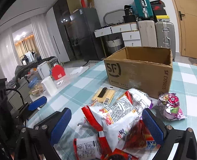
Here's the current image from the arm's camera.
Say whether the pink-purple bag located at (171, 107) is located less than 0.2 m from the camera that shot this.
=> yes
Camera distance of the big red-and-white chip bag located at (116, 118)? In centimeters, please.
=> approx. 12.7 cm
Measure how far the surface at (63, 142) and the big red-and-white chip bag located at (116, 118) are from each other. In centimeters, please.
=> approx. 16.8 cm
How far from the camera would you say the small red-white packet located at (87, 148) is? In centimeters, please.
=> approx. 13.8 cm
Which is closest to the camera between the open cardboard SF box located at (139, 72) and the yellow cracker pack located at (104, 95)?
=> the open cardboard SF box
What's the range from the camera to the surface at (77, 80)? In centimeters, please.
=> approx. 45.1 cm
